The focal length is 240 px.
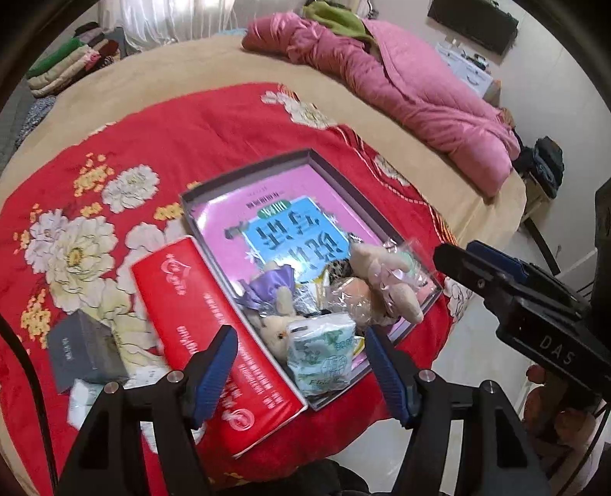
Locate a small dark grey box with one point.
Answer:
(86, 352)

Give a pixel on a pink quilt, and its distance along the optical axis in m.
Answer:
(402,82), 0.556 m

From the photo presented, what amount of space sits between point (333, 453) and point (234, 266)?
0.901 feet

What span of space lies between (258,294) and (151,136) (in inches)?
16.28

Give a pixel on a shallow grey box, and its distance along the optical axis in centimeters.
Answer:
(321,159), 36.5 centimeters

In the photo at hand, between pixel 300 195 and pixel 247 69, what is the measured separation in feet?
2.164

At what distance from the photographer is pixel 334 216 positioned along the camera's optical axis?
1.116 feet

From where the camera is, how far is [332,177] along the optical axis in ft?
1.193

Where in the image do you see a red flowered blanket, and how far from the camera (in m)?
(198, 128), 0.401 m

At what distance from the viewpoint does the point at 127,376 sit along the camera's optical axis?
18.2 centimetres

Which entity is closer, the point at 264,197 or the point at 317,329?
the point at 317,329

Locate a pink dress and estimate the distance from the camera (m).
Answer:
[386,274], 0.203 m

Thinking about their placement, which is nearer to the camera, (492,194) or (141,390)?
(141,390)

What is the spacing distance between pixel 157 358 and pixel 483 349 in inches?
48.20

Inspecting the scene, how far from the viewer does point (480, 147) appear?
17.28 inches

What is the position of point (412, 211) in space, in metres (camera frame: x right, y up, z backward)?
(0.189, 0.068, -0.385)

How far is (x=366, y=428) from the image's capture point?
230 mm

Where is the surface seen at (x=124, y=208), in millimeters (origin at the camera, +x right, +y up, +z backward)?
(-280, 68, -286)

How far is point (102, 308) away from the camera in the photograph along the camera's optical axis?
208 millimetres

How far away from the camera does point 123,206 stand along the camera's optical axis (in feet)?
0.943

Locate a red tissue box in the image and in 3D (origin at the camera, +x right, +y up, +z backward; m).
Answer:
(189, 306), at (-0.089, -0.043, -0.162)

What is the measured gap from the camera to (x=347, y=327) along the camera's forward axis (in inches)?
6.95

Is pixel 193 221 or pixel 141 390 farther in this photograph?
pixel 193 221
